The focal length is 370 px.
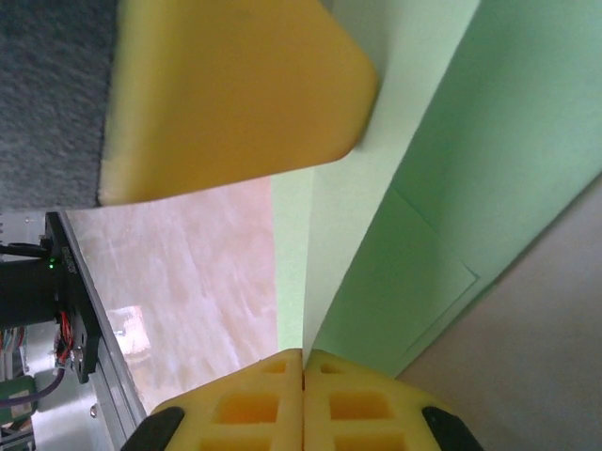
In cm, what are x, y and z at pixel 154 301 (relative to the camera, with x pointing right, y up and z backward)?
(-8.1, -4.0, -20.5)

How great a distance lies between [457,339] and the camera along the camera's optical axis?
0.255 feet

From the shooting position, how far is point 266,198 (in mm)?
124

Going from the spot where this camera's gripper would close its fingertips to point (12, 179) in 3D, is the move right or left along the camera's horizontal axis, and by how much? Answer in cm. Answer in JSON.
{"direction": "left", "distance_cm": 3.3}

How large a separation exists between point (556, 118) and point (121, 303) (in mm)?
260

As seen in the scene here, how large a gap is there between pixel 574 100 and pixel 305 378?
70mm

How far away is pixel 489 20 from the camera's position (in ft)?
0.227

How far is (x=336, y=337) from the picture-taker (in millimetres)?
103

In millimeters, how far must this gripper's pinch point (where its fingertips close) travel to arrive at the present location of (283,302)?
30

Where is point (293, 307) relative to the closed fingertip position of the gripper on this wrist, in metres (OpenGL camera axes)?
(-0.003, 0.011, -0.023)

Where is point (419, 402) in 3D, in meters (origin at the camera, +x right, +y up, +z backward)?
(0.021, -0.031, -0.065)

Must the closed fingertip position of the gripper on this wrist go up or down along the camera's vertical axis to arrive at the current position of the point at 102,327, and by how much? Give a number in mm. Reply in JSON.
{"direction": "down", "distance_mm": 43}

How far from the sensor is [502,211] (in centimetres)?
7.0

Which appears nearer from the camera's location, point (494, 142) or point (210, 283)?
point (494, 142)

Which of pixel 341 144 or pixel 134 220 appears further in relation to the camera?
pixel 134 220

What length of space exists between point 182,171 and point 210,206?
112mm

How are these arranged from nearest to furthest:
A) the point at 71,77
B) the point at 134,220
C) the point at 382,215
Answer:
the point at 71,77
the point at 382,215
the point at 134,220

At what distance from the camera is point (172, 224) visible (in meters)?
0.181

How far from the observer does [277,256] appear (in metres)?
0.121

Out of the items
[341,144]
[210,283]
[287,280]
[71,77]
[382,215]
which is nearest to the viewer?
[71,77]

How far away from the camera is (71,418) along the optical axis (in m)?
0.402

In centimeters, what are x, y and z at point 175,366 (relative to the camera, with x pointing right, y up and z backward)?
(-6.4, -7.0, -18.8)

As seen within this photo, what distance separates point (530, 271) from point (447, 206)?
2.0 cm

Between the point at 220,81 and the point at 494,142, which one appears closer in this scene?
the point at 220,81

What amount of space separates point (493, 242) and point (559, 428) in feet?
0.113

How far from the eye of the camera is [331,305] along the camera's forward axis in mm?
104
